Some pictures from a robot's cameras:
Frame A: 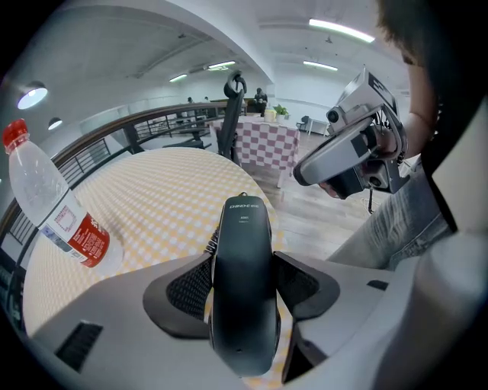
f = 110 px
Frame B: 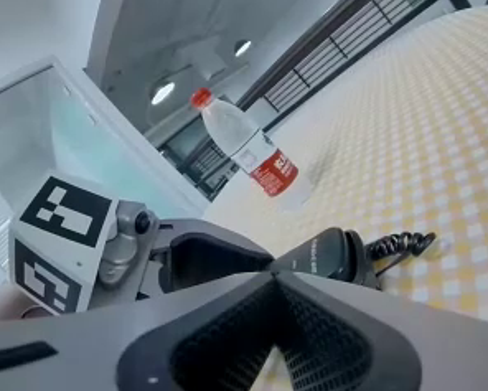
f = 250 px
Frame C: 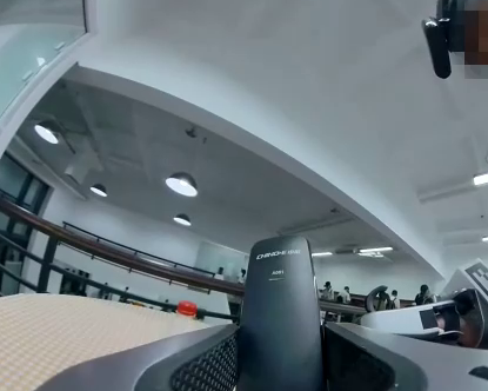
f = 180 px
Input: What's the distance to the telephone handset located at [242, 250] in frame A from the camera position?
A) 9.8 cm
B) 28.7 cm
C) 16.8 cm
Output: A)
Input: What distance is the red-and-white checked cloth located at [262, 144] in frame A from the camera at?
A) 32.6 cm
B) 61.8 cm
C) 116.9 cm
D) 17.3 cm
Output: C)
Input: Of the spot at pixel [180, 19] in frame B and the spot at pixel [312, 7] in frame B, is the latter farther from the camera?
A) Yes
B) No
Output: A)
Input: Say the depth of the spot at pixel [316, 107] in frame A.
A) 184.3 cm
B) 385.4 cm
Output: B)
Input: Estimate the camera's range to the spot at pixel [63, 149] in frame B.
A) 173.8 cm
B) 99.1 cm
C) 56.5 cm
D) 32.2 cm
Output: A)
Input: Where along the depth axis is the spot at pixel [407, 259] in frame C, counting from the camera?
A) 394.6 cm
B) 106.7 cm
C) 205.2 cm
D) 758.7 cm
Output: A)
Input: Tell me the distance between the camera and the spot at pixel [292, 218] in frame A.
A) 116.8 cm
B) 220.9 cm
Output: A)
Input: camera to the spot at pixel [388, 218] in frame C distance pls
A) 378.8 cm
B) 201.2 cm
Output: B)
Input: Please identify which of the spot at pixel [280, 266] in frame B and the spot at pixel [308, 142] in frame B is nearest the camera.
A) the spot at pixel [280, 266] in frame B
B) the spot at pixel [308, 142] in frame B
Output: A)
